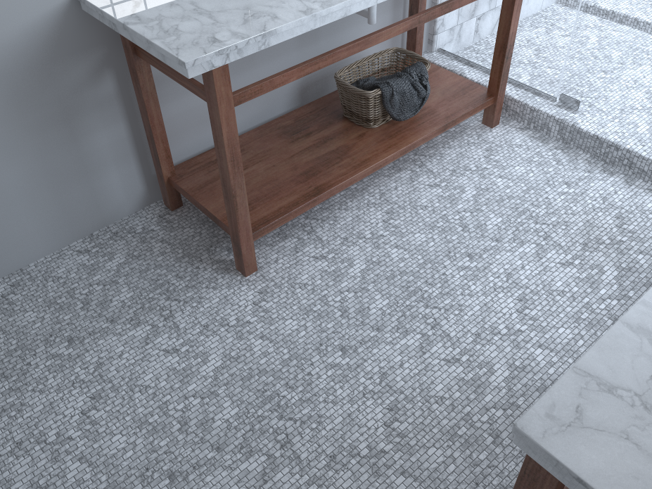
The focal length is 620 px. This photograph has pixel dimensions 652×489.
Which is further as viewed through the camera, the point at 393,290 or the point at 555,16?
the point at 555,16

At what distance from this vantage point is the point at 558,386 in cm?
98

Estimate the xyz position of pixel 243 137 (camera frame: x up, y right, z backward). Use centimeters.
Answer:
(45, -34, -261)

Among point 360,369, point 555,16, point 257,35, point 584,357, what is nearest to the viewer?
point 584,357

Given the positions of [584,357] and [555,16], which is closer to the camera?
[584,357]

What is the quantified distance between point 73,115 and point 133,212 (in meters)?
0.50

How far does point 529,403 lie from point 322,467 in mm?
640

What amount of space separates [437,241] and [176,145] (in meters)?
1.10

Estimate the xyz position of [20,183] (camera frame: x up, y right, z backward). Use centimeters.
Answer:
(21, -104, -214)

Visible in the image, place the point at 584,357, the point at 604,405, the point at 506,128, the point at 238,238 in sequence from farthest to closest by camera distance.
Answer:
the point at 506,128
the point at 238,238
the point at 584,357
the point at 604,405

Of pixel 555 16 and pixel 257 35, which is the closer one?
pixel 257 35

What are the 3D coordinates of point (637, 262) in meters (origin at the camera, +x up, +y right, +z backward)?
(-0.06, 1.13, -2.25)

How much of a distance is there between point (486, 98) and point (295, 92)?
856 mm

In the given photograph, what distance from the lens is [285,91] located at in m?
2.75

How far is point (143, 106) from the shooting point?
7.24ft

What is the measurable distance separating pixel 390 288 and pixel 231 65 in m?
1.09

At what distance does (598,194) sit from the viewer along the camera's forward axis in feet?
8.31

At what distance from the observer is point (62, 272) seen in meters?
2.28

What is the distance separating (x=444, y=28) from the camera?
17.9ft

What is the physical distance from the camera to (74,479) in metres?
1.70

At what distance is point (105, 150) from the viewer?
2290 millimetres

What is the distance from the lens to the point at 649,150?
2566mm

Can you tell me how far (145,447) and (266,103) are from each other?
1534 millimetres
